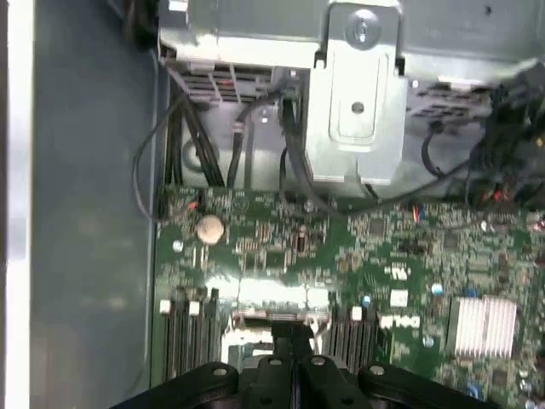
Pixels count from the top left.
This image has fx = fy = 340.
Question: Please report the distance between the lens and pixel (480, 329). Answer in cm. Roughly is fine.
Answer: 25 centimeters

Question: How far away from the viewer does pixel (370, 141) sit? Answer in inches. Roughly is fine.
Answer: 7 inches

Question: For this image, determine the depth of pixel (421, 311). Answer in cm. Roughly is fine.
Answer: 26 centimeters

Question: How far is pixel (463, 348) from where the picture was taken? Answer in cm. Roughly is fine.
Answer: 26 centimeters

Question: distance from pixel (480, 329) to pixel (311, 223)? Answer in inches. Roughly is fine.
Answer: 6 inches

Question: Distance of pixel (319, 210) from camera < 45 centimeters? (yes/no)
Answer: yes

